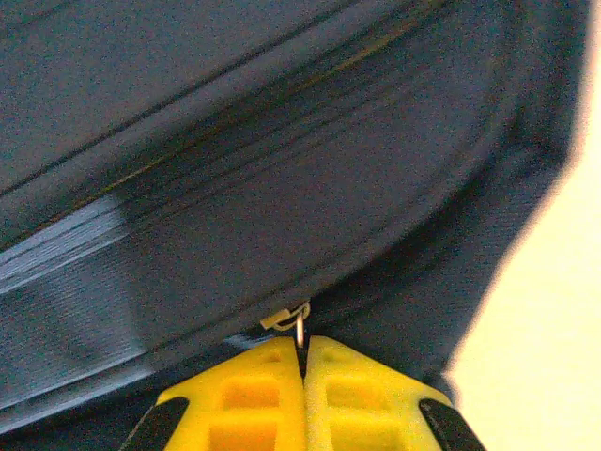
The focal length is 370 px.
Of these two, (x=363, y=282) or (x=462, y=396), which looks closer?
(x=363, y=282)

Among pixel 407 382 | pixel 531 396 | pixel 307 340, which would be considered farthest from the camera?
pixel 531 396

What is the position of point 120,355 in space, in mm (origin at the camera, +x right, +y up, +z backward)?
(-50, -37, -103)

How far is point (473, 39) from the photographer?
0.109 m

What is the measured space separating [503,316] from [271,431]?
0.392 ft

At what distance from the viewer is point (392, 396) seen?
0.065 metres

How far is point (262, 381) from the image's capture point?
0.072 metres

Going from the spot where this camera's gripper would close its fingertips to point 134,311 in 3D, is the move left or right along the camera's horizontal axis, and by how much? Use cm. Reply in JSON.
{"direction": "left", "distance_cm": 4.8}

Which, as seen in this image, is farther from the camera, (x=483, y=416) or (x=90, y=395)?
(x=483, y=416)

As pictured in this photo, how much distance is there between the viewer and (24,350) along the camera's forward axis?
0.105 m

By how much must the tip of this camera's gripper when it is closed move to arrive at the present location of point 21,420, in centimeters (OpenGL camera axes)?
(-7.9, -2.1, -0.9)

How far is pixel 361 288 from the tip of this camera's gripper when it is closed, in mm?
25

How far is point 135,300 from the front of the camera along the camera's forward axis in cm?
10.4

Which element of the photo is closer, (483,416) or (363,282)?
(363,282)

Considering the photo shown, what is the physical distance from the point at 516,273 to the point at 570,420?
0.185 feet

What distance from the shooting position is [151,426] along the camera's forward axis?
56 mm

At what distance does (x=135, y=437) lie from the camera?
54 mm

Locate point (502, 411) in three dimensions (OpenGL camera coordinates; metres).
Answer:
(0.078, -0.071, -0.139)

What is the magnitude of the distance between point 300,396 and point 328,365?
0.040 ft

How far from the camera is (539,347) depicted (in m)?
0.140

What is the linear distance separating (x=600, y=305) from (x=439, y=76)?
10.9 centimetres

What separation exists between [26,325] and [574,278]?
189 millimetres

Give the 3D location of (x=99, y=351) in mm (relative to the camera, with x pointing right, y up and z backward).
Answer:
(-57, -36, -104)

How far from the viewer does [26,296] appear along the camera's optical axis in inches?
4.18

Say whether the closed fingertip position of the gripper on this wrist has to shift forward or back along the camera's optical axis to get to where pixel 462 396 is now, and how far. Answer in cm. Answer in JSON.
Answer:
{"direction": "forward", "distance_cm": 4.7}

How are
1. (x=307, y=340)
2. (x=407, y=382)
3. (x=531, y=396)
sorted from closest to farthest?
(x=407, y=382) < (x=307, y=340) < (x=531, y=396)
